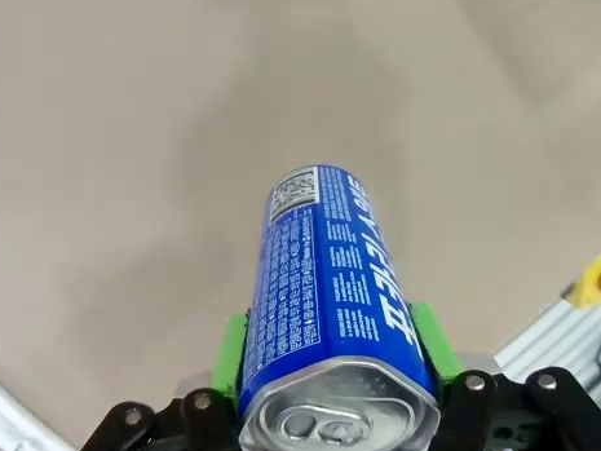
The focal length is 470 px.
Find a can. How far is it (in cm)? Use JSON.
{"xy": [339, 406], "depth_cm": 10.3}
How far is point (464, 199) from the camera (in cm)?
31.9
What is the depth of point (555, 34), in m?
0.296
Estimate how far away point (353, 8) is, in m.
0.274
